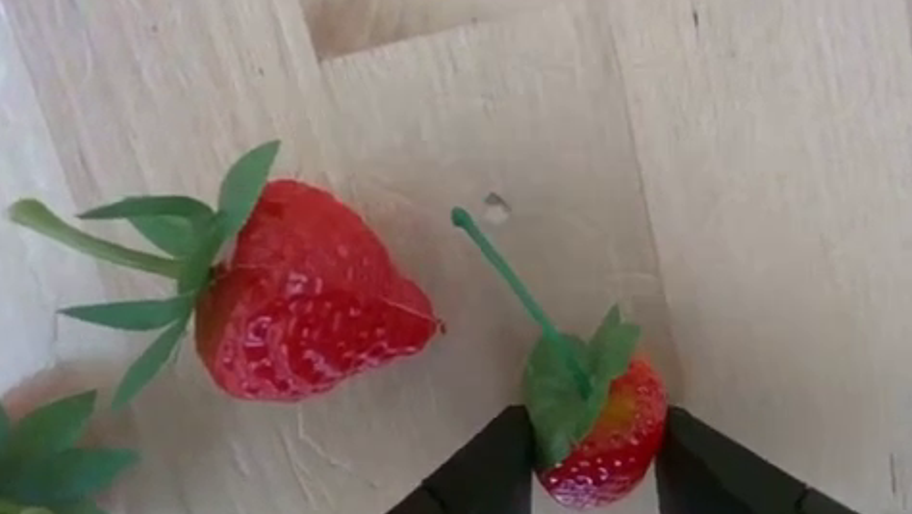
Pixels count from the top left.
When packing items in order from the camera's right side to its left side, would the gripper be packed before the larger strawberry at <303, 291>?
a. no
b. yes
b.

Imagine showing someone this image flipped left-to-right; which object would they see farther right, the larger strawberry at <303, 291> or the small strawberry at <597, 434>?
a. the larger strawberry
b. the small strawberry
a.

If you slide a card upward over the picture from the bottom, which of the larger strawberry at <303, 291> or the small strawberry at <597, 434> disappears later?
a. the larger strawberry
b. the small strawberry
a.

